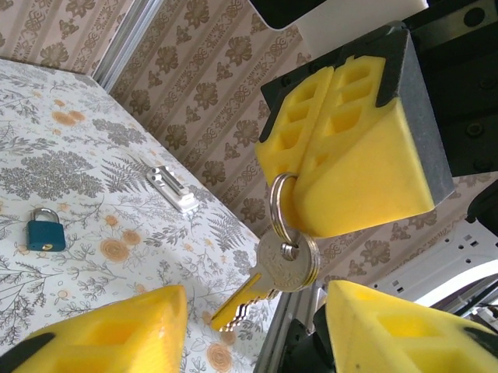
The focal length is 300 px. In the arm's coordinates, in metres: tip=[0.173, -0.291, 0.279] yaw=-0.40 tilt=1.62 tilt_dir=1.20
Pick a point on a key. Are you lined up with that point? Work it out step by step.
Key: at (275, 273)
Where the gripper would land if it went straight down: (257, 297)
Error right in the image ≈ -0.005 m (as if seen from straight overhead; perspective puts the point's pixel right of the landing spot)
Error up in the image ≈ -0.008 m (as if seen from straight overhead; perspective puts the point's pixel above the landing spot)
Image right, in the arm's axes = (cos(yaw), sin(yaw)) = (cos(-0.40), sin(-0.40)) = (0.921, -0.389)
Image up, in the arm's axes = (-sin(yaw), cos(yaw)) = (0.389, 0.921)
Move = error right × image right + error up × image up = -0.005 × (0.921, -0.389) + (-0.008) × (0.389, 0.921) = (-0.008, -0.005) m
Target = tip + move = (0.173, -0.291) + (-0.008, -0.005) = (0.165, -0.296) m
Length of the move = √((-0.008)² + (-0.005)²) = 0.009 m
Lined up (within 0.02 m)? 0.009 < 0.02, so yes
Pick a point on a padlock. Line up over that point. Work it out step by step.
Padlock: at (45, 235)
Where the gripper would land if it went straight down: (257, 297)
Error right in the image ≈ -0.122 m
Error up in the image ≈ 0.227 m
Image right, in the arm's axes = (cos(yaw), sin(yaw)) = (cos(-0.40), sin(-0.40)) = (0.921, -0.389)
Image up, in the arm's axes = (-sin(yaw), cos(yaw)) = (0.389, 0.921)
Move = error right × image right + error up × image up = -0.122 × (0.921, -0.389) + 0.227 × (0.389, 0.921) = (-0.024, 0.257) m
Target = tip + move = (0.173, -0.291) + (-0.024, 0.257) = (0.149, -0.034) m
Length of the move = √((-0.024)² + 0.257²) = 0.258 m
Lined up before the move (within 0.02 m)? 0.258 ≥ 0.02, so no
